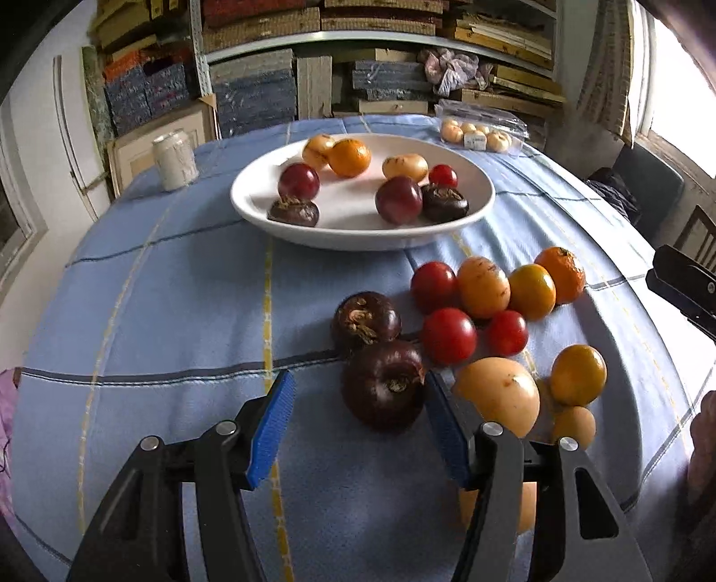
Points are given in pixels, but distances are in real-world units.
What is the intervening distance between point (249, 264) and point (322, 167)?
16.4 centimetres

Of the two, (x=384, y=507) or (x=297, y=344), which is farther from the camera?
(x=297, y=344)

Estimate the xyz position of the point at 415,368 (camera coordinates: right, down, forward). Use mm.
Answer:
(25, 29, 121)

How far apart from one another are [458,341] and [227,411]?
0.13 m

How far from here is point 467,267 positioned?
0.16 m

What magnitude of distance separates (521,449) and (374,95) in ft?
4.56

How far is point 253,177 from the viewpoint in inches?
10.06

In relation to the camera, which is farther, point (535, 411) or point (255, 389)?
point (255, 389)

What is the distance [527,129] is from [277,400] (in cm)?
174.6

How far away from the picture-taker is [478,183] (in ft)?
0.78

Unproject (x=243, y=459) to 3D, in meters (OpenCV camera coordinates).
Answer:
(-0.033, 0.043, 0.064)

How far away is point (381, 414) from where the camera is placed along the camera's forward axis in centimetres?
11.4

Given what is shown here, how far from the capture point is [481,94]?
0.93 metres

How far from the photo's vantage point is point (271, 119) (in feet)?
3.43

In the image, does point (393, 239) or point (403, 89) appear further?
point (403, 89)

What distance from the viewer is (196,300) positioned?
18.2cm

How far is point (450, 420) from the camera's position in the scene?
0.08m

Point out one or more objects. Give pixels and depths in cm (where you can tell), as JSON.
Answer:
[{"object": "dark purple fruit", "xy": [384, 384], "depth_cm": 11.7}, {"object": "mandarin", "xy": [561, 273], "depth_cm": 15.5}, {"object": "white oval plate", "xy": [251, 201]}, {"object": "white can", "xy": [175, 156], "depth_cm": 28.7}]
